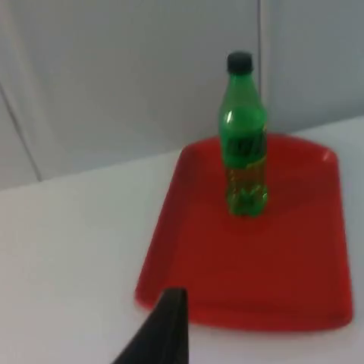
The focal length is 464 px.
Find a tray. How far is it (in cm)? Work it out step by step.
Location: (255, 281)
Edge pixels: (154, 232), (344, 232)
Apparent size = 344 - 154 = 190 px
Actual size: about 25.4 cm
Depth = focal length * actual size / apparent size = 464 * 25.4 / 190 = 62.0 cm
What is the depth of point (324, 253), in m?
0.60
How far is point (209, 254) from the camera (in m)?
0.61
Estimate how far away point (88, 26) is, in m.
0.64
